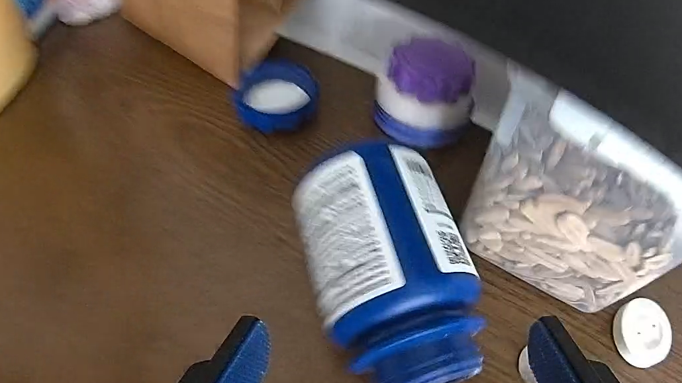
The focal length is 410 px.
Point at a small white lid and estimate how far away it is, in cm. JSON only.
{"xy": [643, 331], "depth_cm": 19.1}
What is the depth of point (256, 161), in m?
0.223
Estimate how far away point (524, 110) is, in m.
0.135
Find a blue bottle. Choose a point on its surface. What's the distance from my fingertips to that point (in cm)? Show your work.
Where the fingertips would meet: pixel (404, 320), depth ≈ 12.9 cm
Blue bottle: pixel (387, 251), depth ≈ 13.7 cm
Forward = object depth - fingertip depth = 13.7 - 12.9 = 0.8 cm
Right of the fingertips ≈ -0.6 cm
Down from the fingertips ≈ -2.2 cm
Total distance = √(forward² + right² + down²) = √(0.8² + (-0.6)² + (-2.2)²) = 2.4 cm
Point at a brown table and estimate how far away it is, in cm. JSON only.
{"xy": [75, 258], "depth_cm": 17.0}
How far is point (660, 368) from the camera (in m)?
0.186
